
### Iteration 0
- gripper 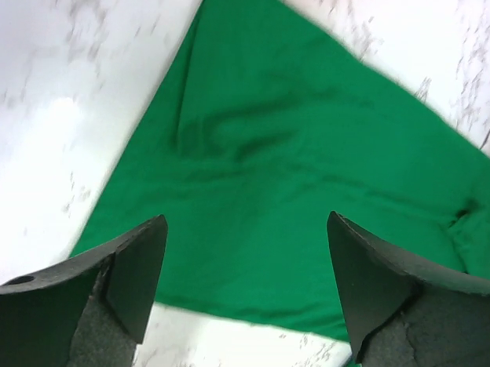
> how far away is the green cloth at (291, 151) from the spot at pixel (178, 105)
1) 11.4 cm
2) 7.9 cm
1
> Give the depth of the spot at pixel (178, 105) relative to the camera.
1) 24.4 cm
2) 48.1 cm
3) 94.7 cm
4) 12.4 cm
1
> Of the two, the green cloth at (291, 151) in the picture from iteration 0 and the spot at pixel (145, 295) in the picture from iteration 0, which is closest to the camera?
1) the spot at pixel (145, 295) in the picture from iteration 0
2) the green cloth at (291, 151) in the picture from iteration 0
1
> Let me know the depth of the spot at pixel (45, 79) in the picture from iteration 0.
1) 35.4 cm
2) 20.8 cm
2

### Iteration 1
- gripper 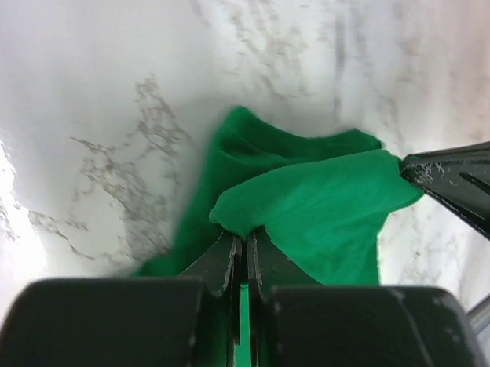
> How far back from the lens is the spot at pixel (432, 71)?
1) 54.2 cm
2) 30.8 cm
2
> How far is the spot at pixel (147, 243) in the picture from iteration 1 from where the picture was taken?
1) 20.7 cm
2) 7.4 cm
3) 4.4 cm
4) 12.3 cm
1
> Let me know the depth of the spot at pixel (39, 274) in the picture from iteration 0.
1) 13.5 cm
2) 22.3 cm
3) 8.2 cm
3
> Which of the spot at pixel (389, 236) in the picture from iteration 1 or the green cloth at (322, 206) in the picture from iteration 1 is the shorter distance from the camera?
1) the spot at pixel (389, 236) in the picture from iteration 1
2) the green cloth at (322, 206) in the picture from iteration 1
2
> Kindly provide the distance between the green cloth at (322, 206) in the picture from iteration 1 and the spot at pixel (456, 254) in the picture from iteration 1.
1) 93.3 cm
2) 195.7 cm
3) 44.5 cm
3
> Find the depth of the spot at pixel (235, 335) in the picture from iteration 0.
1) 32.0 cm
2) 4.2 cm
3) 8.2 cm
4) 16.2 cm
1
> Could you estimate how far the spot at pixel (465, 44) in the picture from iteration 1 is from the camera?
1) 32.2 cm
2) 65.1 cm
1
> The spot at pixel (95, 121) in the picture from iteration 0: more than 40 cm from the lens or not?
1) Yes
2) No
2
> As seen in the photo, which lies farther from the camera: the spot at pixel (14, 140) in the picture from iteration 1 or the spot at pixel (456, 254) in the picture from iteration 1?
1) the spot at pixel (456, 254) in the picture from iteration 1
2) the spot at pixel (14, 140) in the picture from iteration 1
1
